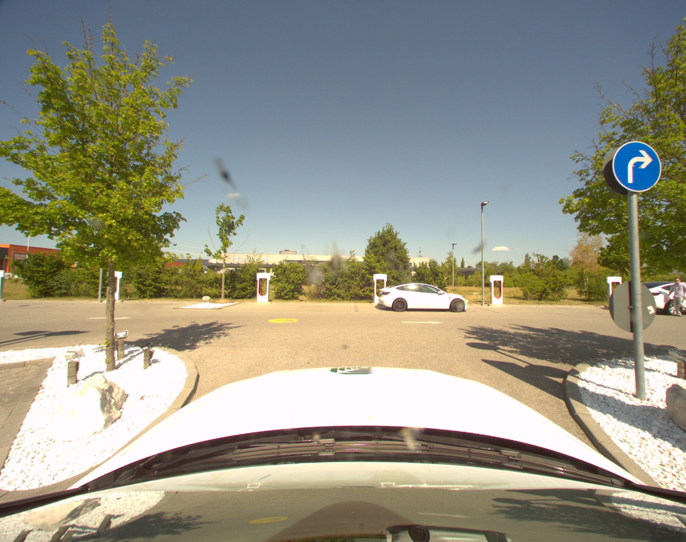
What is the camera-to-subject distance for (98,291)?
18.1 metres

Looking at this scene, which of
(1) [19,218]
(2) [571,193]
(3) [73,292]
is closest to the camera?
(1) [19,218]

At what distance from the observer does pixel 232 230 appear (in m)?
16.5

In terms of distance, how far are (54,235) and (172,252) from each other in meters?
1.33

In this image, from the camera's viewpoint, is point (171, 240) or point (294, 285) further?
point (294, 285)

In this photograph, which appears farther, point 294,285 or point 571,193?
point 294,285

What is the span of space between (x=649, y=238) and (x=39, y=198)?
8161 mm

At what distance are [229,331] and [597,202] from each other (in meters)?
8.02

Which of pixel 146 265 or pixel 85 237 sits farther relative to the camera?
pixel 146 265

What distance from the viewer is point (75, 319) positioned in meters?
8.83

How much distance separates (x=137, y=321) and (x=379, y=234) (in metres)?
16.7

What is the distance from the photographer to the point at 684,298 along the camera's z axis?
38.8 feet

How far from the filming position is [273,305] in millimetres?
14419

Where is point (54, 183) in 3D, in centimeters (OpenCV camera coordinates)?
(-364, -106, 318)

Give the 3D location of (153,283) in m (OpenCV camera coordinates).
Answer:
(-13.31, 0.94, 17.54)

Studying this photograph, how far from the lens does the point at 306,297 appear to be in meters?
18.7

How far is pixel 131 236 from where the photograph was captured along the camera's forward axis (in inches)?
139

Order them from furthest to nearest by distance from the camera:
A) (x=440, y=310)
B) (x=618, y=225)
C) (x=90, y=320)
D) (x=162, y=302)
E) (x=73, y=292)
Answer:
(x=73, y=292) > (x=162, y=302) > (x=440, y=310) > (x=90, y=320) > (x=618, y=225)

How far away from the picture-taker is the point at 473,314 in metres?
11.5

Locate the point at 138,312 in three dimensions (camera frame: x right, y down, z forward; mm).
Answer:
(-9140, 1849, 11208)

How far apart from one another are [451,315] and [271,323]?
7329mm

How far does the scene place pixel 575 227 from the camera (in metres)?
4.41

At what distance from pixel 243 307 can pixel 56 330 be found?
23.0 ft
